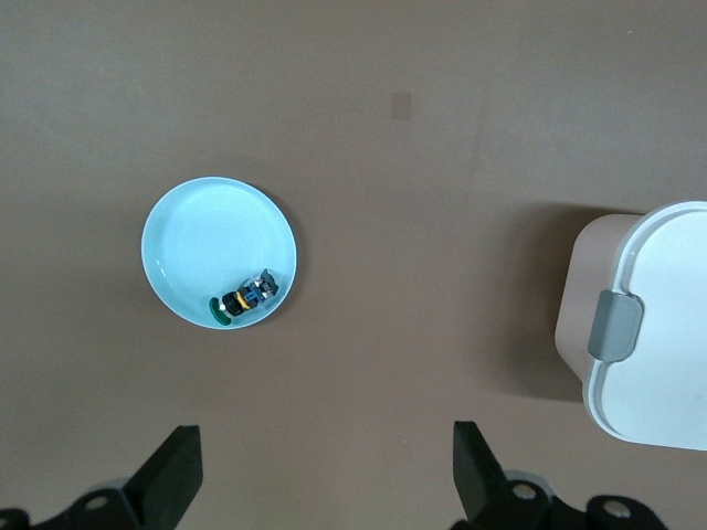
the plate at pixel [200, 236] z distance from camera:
52 cm
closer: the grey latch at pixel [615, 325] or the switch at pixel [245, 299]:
the grey latch
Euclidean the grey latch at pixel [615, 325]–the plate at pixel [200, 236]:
45 cm
